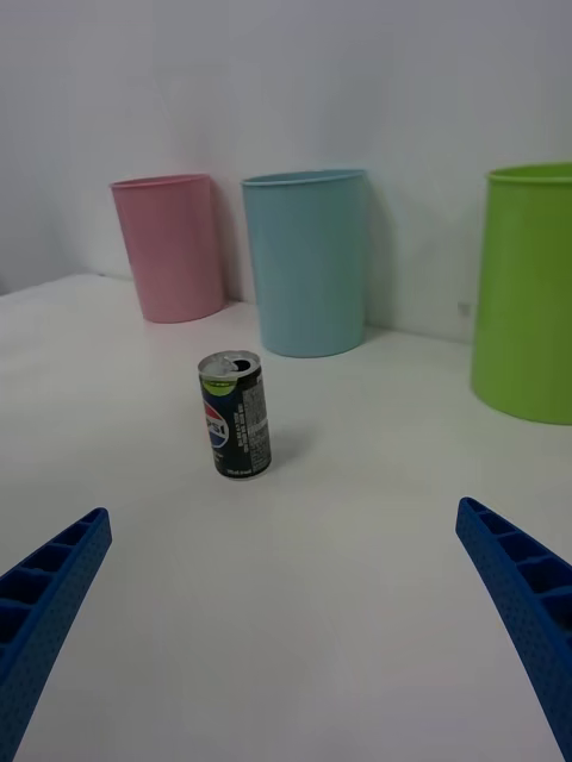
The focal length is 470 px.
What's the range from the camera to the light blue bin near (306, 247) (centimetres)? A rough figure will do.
56
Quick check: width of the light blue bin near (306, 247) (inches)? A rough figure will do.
6
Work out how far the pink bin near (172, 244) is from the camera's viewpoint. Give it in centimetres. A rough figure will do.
74
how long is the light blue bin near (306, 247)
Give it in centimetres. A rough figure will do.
26
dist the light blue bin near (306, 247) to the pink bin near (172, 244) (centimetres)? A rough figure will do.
28
